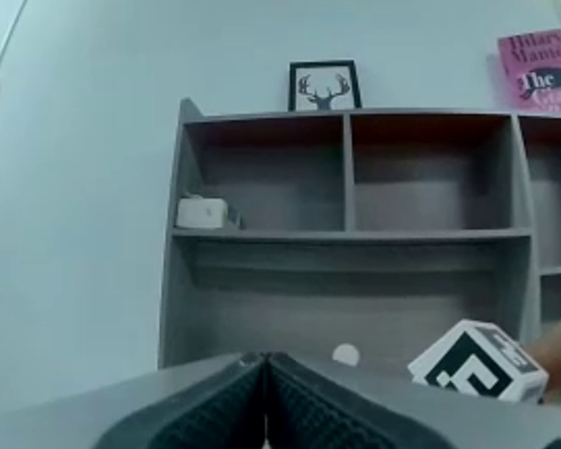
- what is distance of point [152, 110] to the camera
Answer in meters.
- 0.734 m.
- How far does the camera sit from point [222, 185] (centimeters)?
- 65.1 cm.
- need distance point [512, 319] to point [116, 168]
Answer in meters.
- 0.916 m.
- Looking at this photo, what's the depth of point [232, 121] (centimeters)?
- 55.7 cm.
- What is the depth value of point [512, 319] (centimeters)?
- 48.6 cm.
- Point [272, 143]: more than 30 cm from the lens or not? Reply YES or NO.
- YES.
